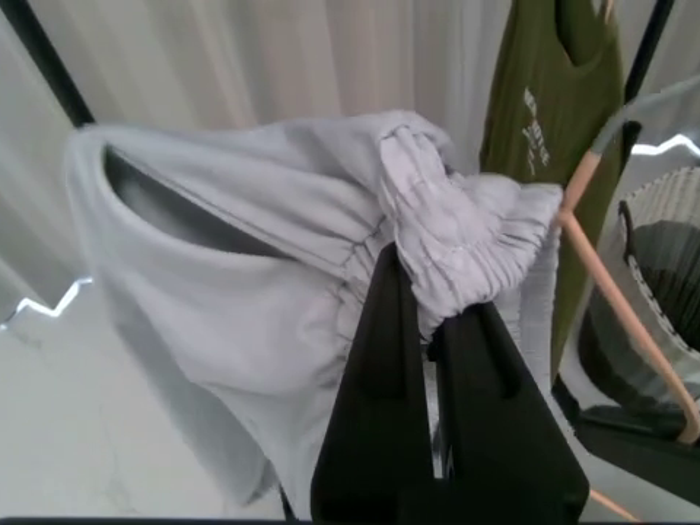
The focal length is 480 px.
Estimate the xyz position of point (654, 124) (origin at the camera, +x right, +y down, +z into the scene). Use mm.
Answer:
(1116, -506, 1665)

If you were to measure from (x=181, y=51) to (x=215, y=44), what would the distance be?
0.264ft

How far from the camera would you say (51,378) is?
1.423 m

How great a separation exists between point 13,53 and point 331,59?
700 millimetres

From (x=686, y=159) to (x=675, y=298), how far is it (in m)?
0.785

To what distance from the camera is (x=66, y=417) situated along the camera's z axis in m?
1.336

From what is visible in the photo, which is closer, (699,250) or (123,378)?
(699,250)

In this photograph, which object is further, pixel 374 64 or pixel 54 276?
pixel 54 276

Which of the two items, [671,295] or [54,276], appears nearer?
[671,295]

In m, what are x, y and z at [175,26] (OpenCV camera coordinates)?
(-0.395, -0.537, 1.100)

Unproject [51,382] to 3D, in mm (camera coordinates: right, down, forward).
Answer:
(-860, 349, 1412)

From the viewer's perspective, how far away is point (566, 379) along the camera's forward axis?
1213 mm

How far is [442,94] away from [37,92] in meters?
1.017

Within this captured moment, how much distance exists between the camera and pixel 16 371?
1451 mm

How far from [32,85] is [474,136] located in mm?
1161

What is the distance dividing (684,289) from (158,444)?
144.7 cm

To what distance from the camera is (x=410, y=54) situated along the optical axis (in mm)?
1253

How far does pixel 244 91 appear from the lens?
124.5 centimetres

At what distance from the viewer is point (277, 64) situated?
1214 millimetres

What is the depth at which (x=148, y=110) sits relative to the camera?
1.245m

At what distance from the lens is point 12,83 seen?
1.103 metres
